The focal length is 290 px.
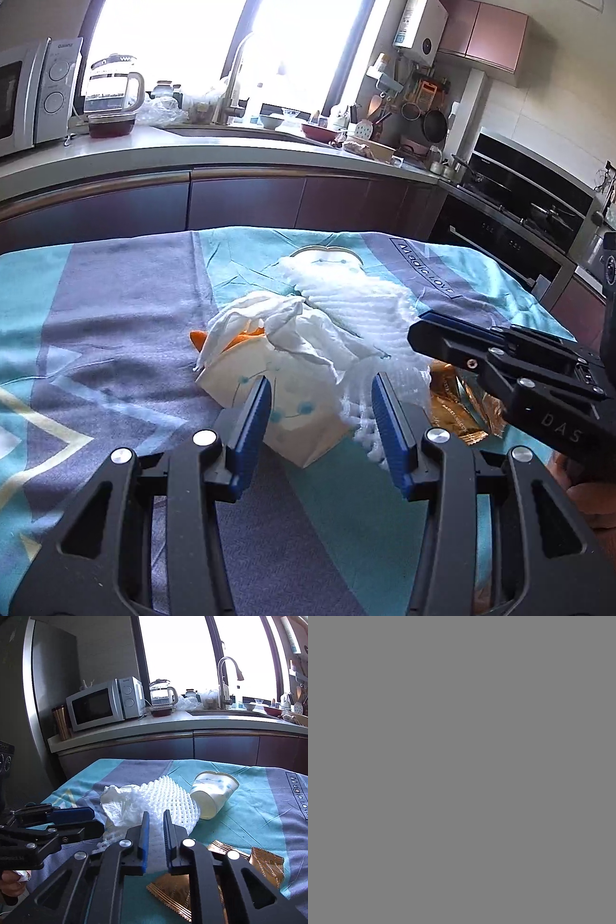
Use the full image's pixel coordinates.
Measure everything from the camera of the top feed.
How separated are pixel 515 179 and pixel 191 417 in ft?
6.905

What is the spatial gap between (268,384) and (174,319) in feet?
0.492

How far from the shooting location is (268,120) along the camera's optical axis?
110.4 cm

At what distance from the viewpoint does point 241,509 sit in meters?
0.130

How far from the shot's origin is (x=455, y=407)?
0.699 ft

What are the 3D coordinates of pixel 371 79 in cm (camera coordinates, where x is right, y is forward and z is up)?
(36.1, 129.9, 135.0)

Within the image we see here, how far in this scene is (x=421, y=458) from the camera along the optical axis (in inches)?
2.81

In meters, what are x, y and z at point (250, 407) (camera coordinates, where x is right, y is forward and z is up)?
(-0.021, 0.098, -0.036)

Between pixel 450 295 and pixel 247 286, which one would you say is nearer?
pixel 247 286

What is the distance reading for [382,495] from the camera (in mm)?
154

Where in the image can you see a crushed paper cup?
(285,403)

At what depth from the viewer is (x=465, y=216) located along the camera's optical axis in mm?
1420

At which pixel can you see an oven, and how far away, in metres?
[522,208], 1.338 metres

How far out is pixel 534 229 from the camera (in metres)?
1.215

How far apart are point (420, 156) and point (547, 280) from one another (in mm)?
1174

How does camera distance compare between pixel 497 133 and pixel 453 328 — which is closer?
pixel 453 328

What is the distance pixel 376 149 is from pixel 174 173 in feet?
2.761

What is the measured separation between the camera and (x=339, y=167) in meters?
0.813
